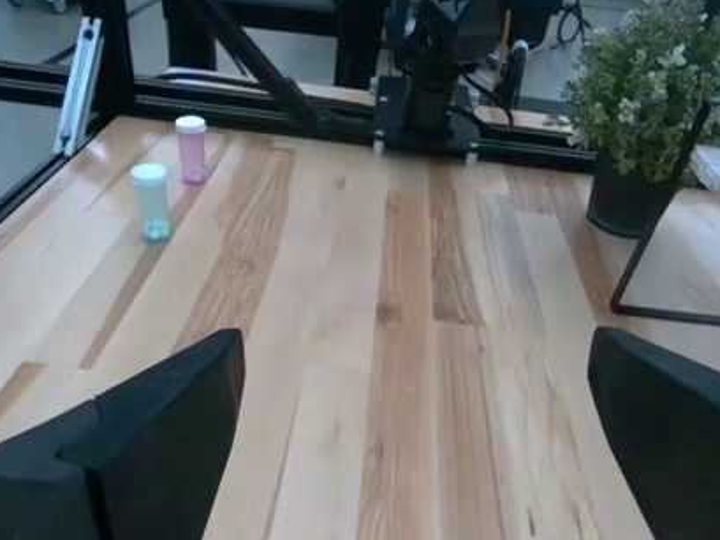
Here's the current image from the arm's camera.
camera-to-surface at [345, 252] distance (centimetres) = 49.3
the surface at [187, 461] z-depth (centimetres) = 8.0
est. distance the surface at [104, 312] to the surface at [106, 125] (centimetres) = 32.3
distance from camera to the surface at [212, 539] (centimetres) = 28.8
